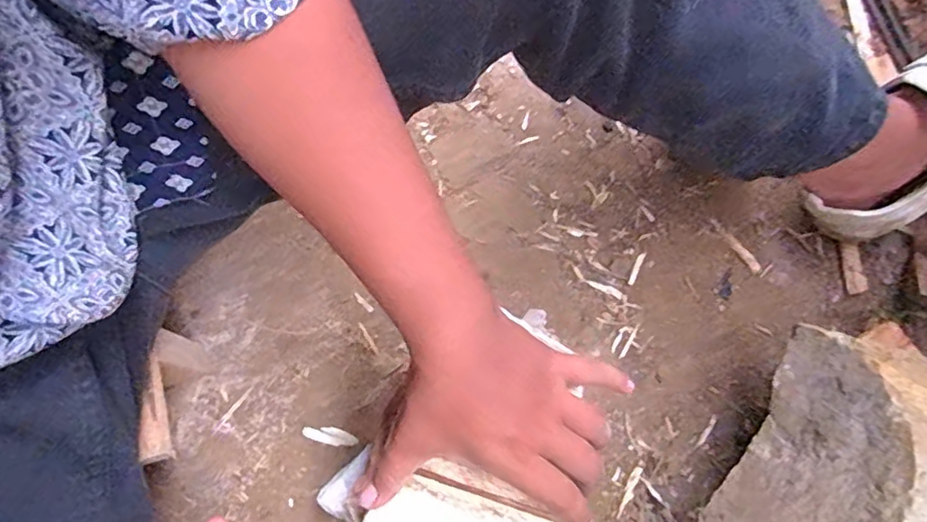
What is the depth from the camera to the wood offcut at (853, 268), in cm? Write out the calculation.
Opposite edges: (847, 242), (858, 294)
Physical size across the line of sight: about 5.2 cm
Size in pixels = sqrt((858 - 847)^2 + (294 - 242)^2) = 53 px
Focal length: about 600 px
Depth = focal length * physical size / size in pixels = 600 * 5.2 / 53 = 58.9 cm
